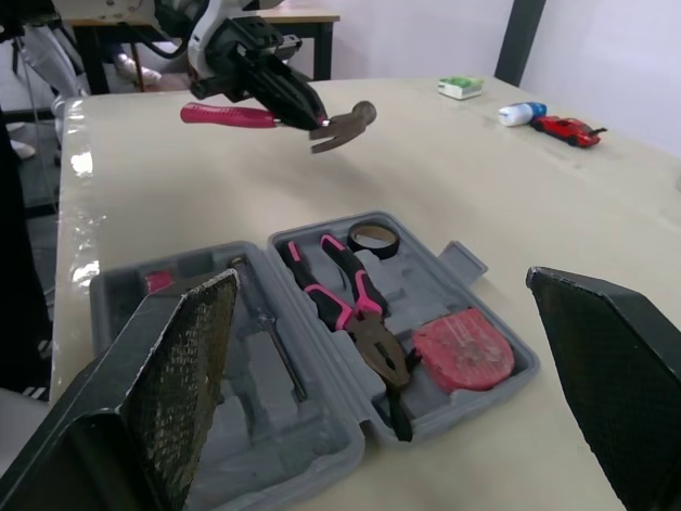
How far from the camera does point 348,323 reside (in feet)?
0.93

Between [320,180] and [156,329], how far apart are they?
414 millimetres

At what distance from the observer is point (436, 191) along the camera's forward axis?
1.528 ft

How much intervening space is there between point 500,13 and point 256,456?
98.3 cm

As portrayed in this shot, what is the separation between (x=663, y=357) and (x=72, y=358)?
0.31 m

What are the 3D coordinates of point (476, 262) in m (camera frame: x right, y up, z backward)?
(0.102, -0.005, -0.319)

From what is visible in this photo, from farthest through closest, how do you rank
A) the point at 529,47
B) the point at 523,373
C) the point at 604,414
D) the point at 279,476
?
the point at 529,47, the point at 523,373, the point at 279,476, the point at 604,414

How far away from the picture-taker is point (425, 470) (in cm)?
22.0

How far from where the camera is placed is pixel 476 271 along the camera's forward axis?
31.7 cm

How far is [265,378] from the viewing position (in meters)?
0.25

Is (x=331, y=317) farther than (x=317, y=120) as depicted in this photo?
No

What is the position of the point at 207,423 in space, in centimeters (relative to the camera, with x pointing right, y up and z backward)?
(-2.5, -3.1, -7.9)

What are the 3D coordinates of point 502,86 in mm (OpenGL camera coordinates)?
(320, 334, -832)

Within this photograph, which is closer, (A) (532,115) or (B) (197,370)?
(B) (197,370)

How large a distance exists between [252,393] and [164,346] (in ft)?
0.63

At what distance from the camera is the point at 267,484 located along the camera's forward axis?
0.20 metres

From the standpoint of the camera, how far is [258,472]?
0.21 metres

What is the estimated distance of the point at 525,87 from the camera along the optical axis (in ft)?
2.86

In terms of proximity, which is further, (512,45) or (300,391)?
(512,45)

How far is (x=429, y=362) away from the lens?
261 mm

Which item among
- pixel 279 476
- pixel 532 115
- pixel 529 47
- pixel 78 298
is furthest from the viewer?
pixel 529 47

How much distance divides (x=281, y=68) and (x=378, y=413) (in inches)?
10.80

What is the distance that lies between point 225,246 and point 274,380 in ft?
0.42
